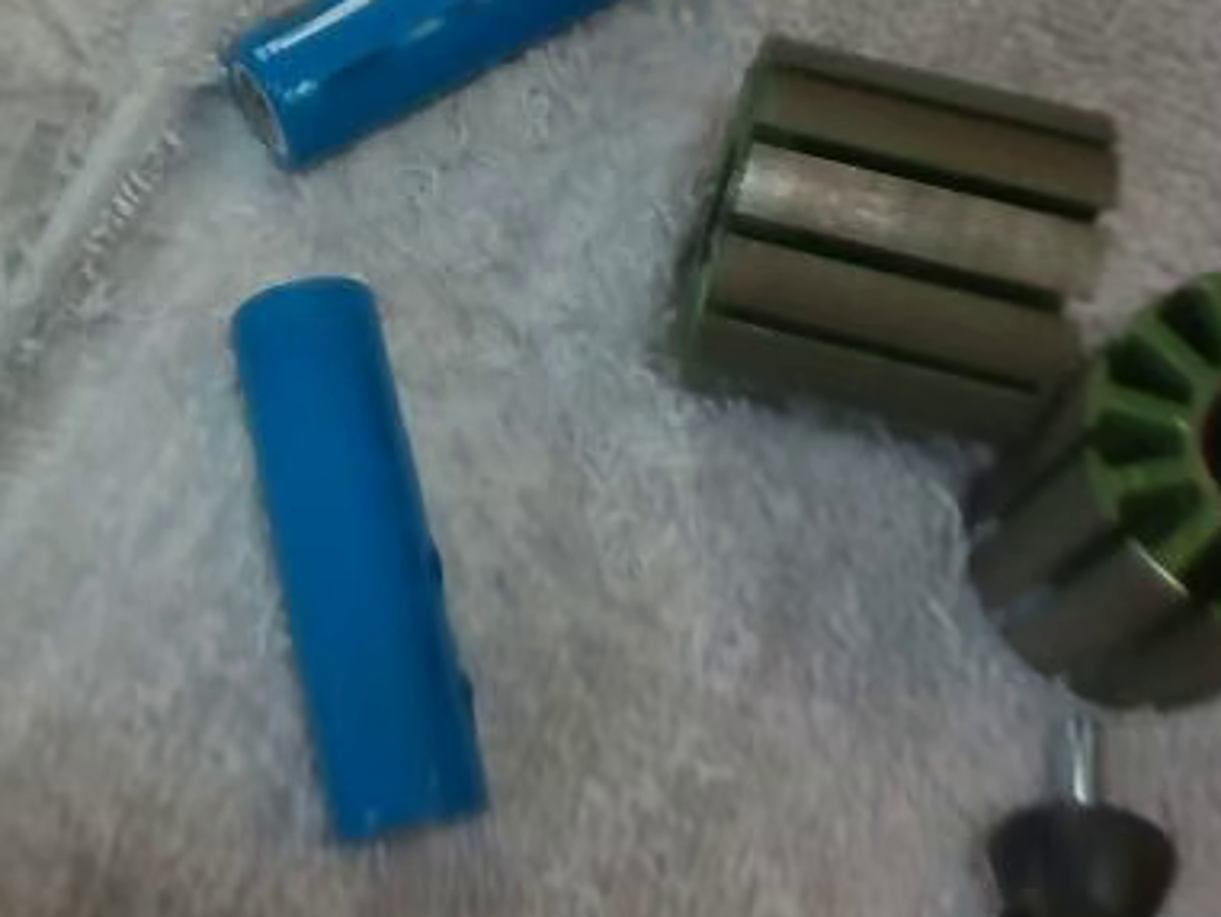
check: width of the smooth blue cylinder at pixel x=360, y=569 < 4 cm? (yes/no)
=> yes
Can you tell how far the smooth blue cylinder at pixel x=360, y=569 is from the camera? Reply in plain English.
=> The camera sees the smooth blue cylinder at pixel x=360, y=569 at a depth of 22 cm.
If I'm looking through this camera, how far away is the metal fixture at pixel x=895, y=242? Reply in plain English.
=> Relative to the camera, the metal fixture at pixel x=895, y=242 sits at a depth of 21 cm.
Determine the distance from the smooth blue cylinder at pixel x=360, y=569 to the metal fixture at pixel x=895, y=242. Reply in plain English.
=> The real-world distance between the smooth blue cylinder at pixel x=360, y=569 and the metal fixture at pixel x=895, y=242 is approximately 7 cm.
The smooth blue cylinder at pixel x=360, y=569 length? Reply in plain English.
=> From one end to the other, the smooth blue cylinder at pixel x=360, y=569 is roughly 7 cm.
